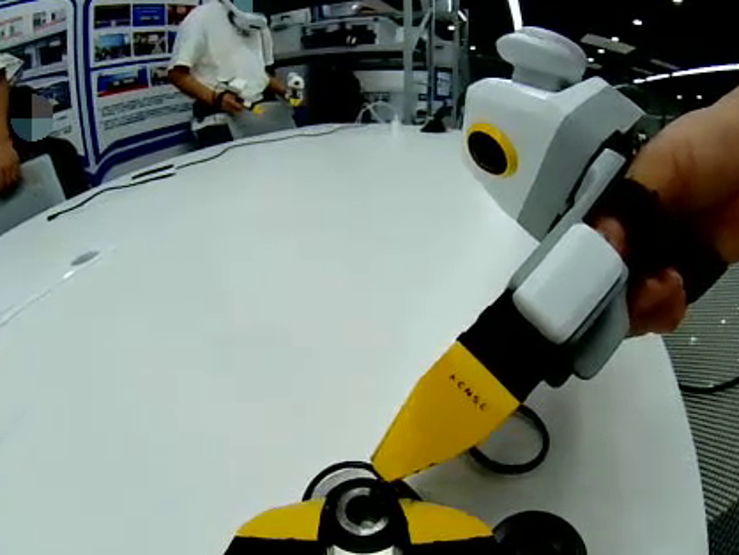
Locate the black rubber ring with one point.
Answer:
[317, 479]

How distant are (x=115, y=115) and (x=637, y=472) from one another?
8.838ft

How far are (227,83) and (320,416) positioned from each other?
1524mm

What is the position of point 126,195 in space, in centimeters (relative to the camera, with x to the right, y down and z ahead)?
(-51.7, -19.6, 66.9)

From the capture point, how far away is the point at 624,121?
0.383 feet

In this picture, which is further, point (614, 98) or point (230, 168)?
point (230, 168)

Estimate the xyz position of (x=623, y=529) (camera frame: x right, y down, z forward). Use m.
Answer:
(0.117, 0.107, 0.109)

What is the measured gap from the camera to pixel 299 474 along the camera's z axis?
0.479 ft

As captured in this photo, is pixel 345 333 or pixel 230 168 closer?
pixel 345 333

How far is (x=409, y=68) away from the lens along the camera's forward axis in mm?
2127

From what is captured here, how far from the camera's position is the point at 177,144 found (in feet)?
7.737

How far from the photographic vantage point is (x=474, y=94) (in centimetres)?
14.8

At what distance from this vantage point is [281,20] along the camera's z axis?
91.32 inches

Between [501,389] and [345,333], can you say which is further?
[345,333]

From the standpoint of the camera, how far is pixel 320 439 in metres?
0.165

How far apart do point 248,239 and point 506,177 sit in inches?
11.82

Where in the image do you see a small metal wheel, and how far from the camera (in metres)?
(361,527), 0.108 metres

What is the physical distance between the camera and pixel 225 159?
925 mm

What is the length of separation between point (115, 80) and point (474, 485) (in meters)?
2.674
